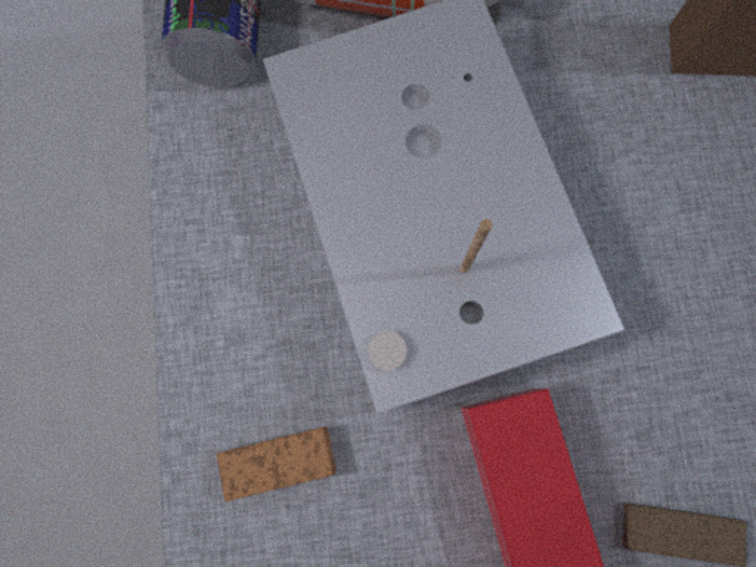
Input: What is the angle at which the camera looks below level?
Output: around 78 deg
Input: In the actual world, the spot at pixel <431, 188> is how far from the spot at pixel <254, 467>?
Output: around 0.17m
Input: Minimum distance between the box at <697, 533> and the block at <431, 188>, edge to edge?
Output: around 0.08m
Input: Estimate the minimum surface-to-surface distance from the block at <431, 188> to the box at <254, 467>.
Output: around 0.03m
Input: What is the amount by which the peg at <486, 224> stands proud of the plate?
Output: around 0.07m
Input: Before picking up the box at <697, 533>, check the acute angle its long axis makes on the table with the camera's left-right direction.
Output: around 8 deg
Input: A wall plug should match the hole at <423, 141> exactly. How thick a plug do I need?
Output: around 0.02m
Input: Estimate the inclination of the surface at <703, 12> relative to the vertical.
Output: around 0 deg
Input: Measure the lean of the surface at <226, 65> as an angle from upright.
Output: around 0 deg
